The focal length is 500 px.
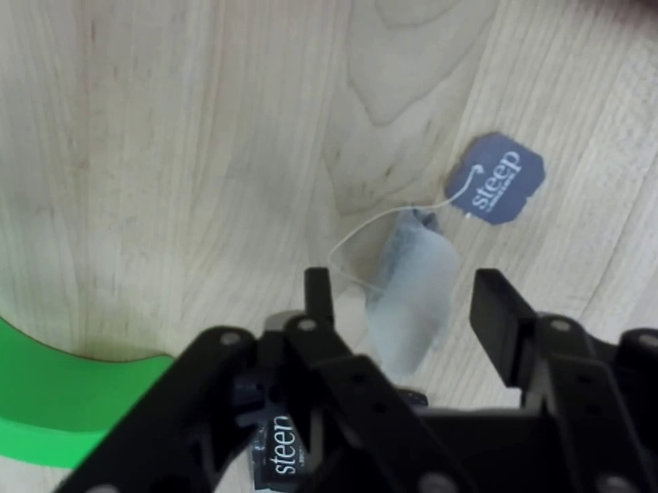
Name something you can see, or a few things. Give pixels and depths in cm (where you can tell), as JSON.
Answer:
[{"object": "dark tag", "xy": [495, 179], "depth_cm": 17.3}, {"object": "thin string", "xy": [377, 216]}, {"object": "teabag", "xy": [414, 302], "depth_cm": 15.7}]

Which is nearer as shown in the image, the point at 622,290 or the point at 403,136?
the point at 403,136

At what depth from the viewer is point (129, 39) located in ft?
0.52

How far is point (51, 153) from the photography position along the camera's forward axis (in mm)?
175

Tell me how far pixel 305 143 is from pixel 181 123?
42 mm

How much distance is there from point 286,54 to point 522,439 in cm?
12.7

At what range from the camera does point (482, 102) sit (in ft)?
0.53

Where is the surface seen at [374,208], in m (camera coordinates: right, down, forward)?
(0.016, -0.014, 0.180)

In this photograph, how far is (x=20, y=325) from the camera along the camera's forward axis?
0.684 feet

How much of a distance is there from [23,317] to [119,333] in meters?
0.04

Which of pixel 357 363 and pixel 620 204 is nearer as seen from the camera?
pixel 357 363

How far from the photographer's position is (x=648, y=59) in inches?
6.13

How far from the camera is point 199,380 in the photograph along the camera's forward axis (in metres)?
0.10

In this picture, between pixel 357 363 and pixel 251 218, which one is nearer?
pixel 357 363

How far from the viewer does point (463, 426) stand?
93 millimetres

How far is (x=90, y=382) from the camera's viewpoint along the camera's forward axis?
20.0 cm

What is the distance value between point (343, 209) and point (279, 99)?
0.143ft

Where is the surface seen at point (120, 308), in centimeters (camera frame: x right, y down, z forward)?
(-8.5, 2.5, 20.2)
